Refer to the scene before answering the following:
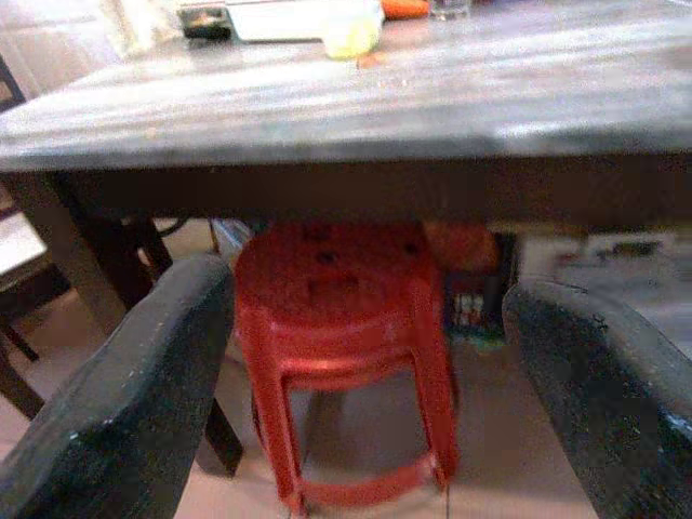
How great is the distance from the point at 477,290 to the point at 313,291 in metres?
0.560

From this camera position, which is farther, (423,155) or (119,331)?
(423,155)

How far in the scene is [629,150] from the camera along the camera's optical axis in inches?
10.67

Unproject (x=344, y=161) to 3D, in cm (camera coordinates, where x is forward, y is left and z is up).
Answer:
(32.4, 0.4, 7.2)

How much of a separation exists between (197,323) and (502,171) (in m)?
0.273

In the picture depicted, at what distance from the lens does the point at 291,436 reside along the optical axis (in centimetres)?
67.3

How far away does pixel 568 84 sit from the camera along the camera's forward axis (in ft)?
1.075

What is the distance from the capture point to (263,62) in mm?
514

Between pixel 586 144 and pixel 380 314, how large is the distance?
1.066 feet

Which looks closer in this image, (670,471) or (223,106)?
(670,471)

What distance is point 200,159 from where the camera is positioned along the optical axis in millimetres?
345

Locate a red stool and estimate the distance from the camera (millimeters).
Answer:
(346, 325), 538 millimeters

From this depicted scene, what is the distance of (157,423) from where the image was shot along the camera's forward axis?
0.211ft

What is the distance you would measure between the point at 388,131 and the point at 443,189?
6.2cm

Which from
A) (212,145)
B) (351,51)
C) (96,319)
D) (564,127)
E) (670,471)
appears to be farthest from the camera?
(96,319)

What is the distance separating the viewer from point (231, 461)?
34.87 inches

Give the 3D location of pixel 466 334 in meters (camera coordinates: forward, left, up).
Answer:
(1.088, -0.288, -0.185)

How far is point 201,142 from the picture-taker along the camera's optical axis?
33.6 cm
